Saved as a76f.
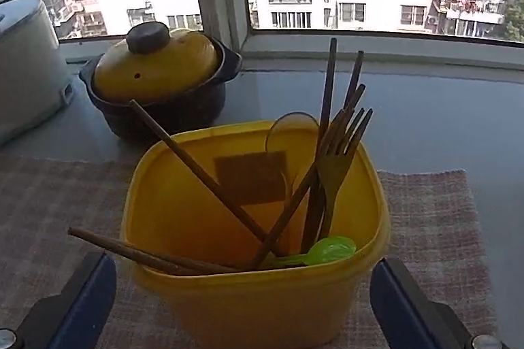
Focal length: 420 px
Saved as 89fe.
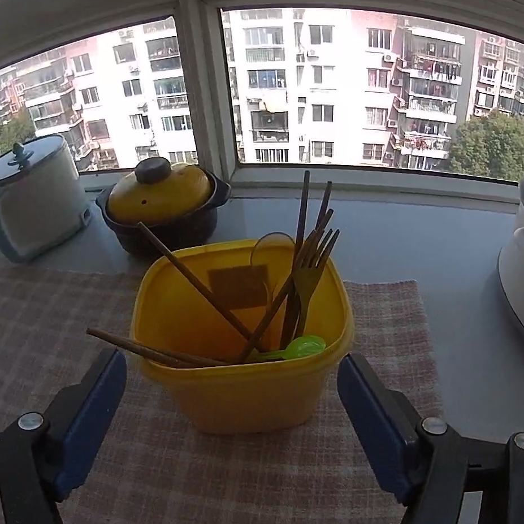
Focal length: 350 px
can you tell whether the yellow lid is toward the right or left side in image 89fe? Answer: left
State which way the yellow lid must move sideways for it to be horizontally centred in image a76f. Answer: right
